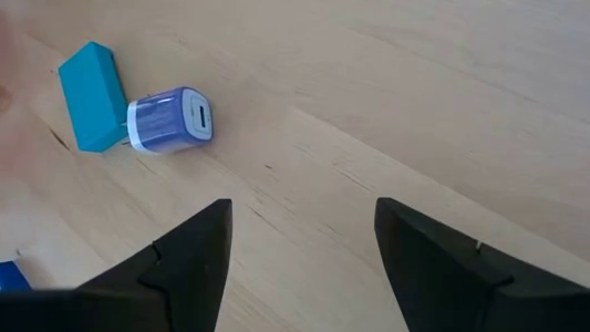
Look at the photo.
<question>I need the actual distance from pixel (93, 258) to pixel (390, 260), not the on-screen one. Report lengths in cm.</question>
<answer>20.4 centimetres</answer>
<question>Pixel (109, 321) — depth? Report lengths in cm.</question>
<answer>4.2 centimetres</answer>
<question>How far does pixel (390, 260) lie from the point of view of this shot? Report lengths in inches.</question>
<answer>3.9 inches</answer>
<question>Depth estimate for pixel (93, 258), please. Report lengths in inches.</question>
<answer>8.9 inches</answer>
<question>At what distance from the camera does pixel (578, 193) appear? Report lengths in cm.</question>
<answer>14.3 centimetres</answer>
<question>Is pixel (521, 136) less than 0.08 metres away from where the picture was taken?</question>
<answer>nope</answer>
